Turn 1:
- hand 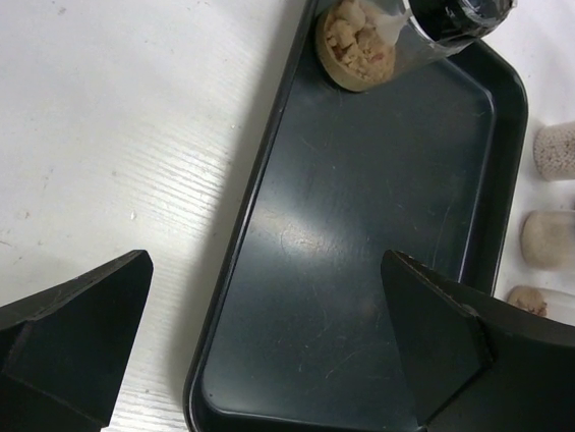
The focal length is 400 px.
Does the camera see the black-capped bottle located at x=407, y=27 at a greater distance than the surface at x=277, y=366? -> Nope
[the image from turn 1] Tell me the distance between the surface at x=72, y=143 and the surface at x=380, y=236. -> Around 21.6 cm
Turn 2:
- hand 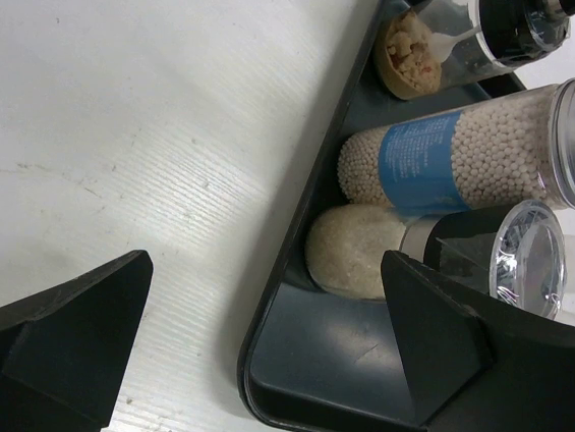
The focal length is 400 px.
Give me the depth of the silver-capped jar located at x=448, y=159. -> Around 20.9 cm
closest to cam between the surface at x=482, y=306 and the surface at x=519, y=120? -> The surface at x=482, y=306
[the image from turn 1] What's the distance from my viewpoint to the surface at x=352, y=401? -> Around 28.9 cm
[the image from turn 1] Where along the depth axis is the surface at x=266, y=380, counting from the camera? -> Around 25.5 cm
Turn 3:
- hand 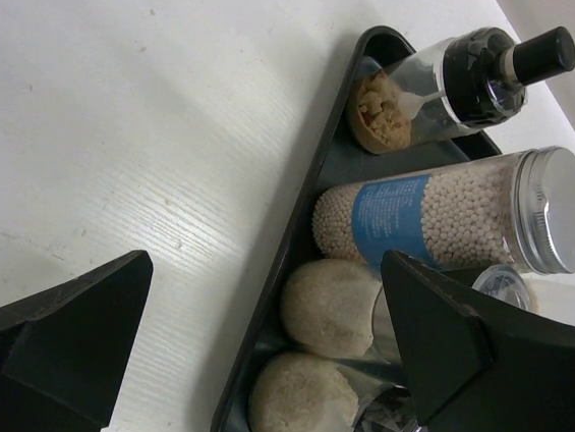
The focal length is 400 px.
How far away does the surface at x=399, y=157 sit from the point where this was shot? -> Around 34.8 cm
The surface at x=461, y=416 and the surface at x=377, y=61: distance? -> Around 30.5 cm
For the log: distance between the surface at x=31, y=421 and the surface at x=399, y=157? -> Around 32.1 cm
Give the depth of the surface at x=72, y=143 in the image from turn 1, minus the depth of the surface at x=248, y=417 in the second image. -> -4.2 cm
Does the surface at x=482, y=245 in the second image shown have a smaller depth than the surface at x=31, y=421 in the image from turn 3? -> Nope
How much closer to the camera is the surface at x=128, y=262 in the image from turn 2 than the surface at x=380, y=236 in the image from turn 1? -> 17.3 cm
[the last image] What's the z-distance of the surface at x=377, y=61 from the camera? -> Around 33.3 cm
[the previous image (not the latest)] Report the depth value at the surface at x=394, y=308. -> Around 13.5 cm
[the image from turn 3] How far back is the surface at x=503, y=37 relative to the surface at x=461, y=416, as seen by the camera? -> Around 15.6 cm
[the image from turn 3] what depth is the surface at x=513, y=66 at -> Around 22.7 cm
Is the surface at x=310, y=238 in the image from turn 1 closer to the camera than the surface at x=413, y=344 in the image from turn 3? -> Nope
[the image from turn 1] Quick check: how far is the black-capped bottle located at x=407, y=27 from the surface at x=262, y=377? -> Around 22.4 cm
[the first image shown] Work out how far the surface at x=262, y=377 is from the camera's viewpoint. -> Around 25.3 cm
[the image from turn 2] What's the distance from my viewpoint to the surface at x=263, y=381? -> Around 24.8 cm
